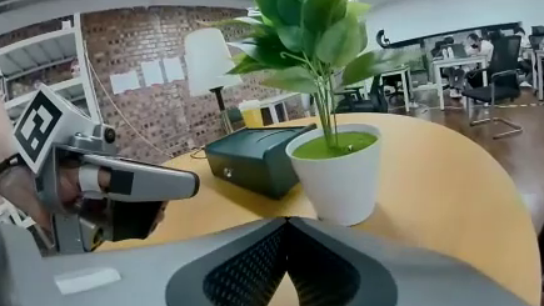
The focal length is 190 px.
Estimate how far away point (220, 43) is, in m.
0.486
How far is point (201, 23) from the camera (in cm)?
231.6
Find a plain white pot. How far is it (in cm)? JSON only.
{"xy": [339, 186], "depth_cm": 17.7}
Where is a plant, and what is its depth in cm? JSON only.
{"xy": [309, 33], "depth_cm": 16.8}
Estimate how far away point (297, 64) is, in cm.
18.8
